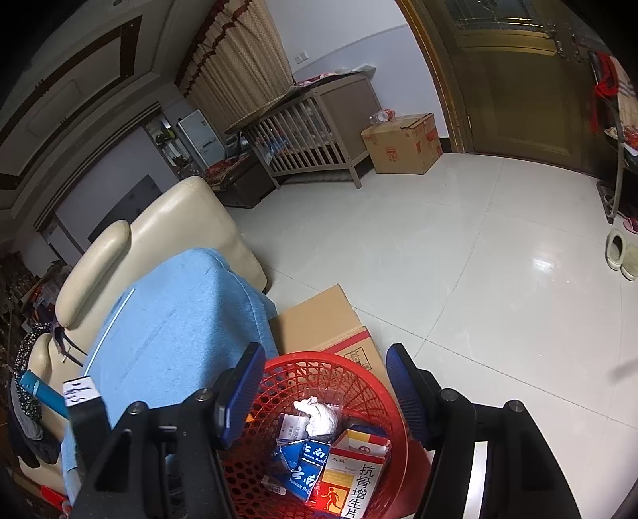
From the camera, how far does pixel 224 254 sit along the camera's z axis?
1.016m

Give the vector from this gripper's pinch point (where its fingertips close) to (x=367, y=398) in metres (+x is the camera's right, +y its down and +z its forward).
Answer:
(0.052, 0.104, 0.136)

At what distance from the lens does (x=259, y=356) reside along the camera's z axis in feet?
0.361

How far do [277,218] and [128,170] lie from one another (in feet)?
12.192

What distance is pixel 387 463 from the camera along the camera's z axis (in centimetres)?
16.2

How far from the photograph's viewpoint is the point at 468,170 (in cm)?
137.2

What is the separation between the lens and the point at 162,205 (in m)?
0.770

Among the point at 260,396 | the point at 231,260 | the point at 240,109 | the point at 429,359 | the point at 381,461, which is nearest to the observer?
the point at 381,461

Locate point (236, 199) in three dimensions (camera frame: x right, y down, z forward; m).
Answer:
(-1.026, -0.956, 2.665)

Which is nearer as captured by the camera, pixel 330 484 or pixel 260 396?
pixel 330 484

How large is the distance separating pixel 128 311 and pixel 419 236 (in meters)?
1.295

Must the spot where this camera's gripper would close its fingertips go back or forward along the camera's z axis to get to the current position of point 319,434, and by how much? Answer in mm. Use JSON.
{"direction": "forward", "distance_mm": 124}

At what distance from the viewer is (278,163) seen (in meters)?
2.266

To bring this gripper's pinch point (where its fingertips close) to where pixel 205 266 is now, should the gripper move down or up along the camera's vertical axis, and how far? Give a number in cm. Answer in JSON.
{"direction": "up", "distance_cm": 6.7}

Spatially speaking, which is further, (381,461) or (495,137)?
(495,137)

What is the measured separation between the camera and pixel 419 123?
1.391 metres

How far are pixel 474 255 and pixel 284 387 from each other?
991mm

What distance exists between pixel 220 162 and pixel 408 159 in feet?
11.294

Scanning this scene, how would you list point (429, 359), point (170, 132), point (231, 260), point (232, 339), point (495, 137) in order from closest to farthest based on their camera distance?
point (232, 339), point (429, 359), point (231, 260), point (495, 137), point (170, 132)

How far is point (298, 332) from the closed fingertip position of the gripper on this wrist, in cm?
36.1

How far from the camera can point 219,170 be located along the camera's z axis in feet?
10.371

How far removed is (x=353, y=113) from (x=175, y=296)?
5.843 feet

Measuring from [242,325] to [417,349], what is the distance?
2.100 feet

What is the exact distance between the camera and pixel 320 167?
1.910 m

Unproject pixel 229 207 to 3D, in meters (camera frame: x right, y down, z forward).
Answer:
(-1.265, -0.989, 3.062)

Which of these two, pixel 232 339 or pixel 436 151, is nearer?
pixel 232 339

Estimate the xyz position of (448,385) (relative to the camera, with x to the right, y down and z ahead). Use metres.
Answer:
(0.400, 0.333, 0.653)
